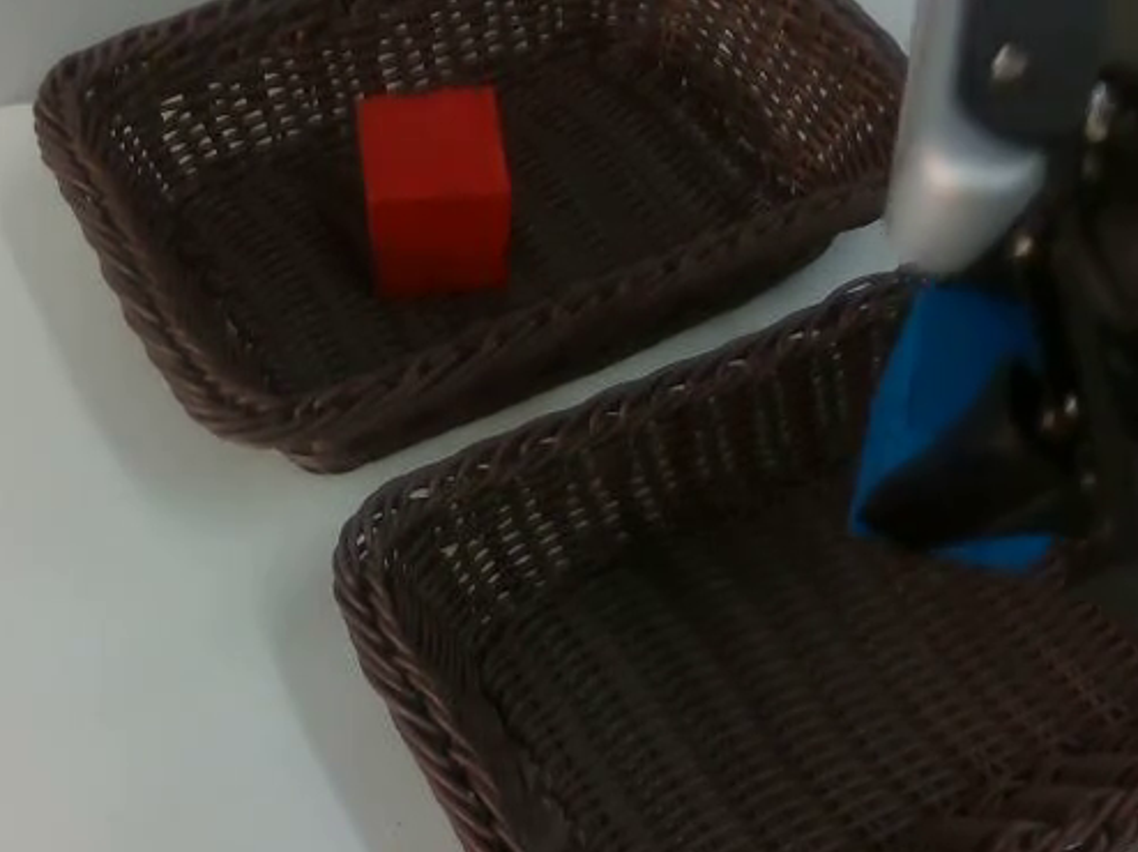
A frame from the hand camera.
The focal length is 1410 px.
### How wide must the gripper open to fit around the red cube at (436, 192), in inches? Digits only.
2

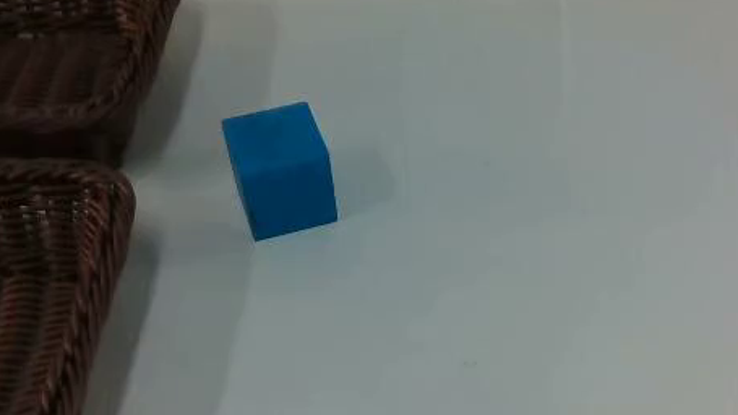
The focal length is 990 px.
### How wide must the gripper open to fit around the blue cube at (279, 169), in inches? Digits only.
2

